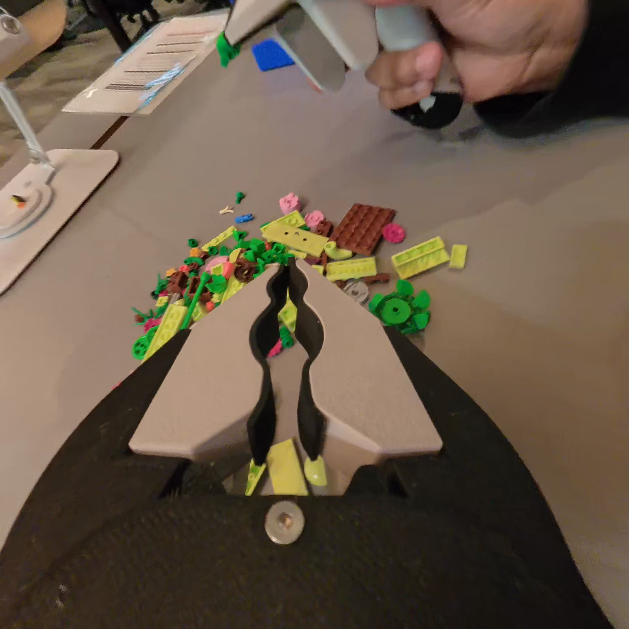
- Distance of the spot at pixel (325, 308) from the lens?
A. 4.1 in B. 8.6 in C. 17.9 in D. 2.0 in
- A
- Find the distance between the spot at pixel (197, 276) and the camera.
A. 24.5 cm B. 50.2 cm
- A
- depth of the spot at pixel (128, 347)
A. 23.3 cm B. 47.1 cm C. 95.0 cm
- A
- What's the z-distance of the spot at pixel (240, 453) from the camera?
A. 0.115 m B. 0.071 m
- B
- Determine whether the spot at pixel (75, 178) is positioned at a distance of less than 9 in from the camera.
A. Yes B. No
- B
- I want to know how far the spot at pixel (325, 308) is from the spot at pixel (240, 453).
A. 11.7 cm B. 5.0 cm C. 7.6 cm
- B
